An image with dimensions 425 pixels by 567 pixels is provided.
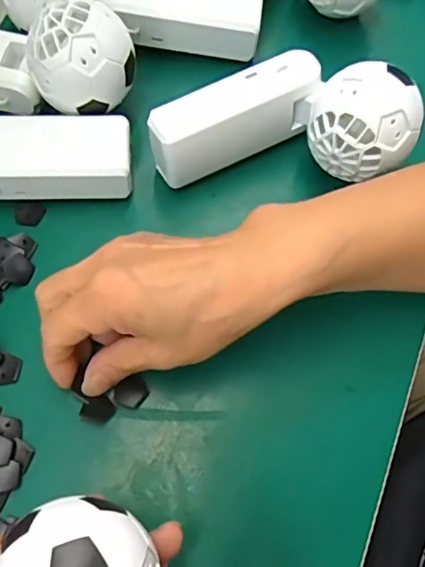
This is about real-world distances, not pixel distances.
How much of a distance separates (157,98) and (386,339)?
0.762ft

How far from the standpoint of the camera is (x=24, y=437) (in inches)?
10.69

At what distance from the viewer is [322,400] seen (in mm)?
287

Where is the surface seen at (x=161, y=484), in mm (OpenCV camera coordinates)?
(-27, 109, 265)

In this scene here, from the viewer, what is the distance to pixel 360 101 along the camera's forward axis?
29.8 centimetres

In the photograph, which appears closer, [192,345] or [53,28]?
[192,345]

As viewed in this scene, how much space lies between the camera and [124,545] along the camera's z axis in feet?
0.566

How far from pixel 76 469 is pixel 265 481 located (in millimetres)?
104

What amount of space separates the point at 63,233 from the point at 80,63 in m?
0.097

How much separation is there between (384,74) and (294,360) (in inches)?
6.39

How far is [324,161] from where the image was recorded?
0.322 metres

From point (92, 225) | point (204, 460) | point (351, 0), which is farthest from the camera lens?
point (351, 0)

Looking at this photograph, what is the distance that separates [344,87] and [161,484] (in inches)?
9.46

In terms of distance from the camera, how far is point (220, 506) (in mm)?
263

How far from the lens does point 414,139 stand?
0.309 meters

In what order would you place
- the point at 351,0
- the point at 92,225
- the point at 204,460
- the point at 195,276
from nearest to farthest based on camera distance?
the point at 195,276 < the point at 204,460 < the point at 92,225 < the point at 351,0

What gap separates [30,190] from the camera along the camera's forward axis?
31.9 cm

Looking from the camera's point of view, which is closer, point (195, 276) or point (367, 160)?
point (195, 276)

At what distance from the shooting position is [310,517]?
26.5cm

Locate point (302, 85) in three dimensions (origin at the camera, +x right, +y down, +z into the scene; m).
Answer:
(0.052, -0.113, 0.320)

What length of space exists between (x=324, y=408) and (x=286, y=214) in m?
0.109

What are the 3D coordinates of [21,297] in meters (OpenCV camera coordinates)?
(-0.117, 0.009, 0.309)

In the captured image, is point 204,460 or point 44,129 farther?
point 44,129
